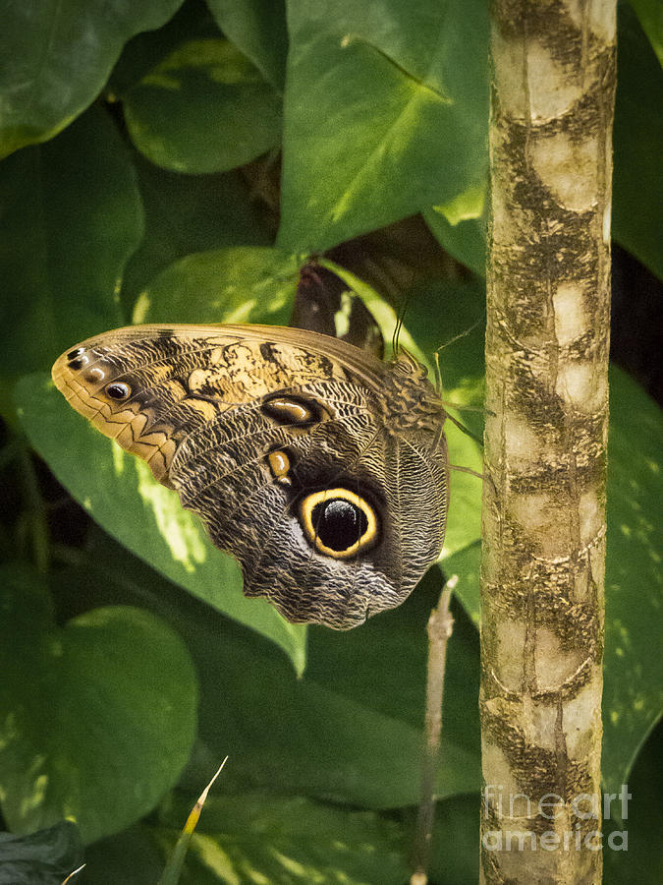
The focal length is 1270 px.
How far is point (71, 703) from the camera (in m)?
0.330
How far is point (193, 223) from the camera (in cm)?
33.9
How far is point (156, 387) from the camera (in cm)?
23.3
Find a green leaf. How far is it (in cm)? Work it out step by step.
Location: (314, 706)
Edges: (70, 594), (476, 750)
Size in pixels = √((476 − 70)² + (750 − 594)²) = 435 px
Actual size ≈ 11.9 cm
Depth = focal length × actual size / size in pixels = 1270 × 11.9 / 435 = 34.7 cm
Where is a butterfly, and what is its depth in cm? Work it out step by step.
Location: (282, 454)
Edges: (87, 339), (438, 549)
Size in pixels = √((438 − 87)² + (549 − 339)²) = 409 px
Actual size ≈ 7.7 cm
Depth = focal length × actual size / size in pixels = 1270 × 7.7 / 409 = 23.9 cm
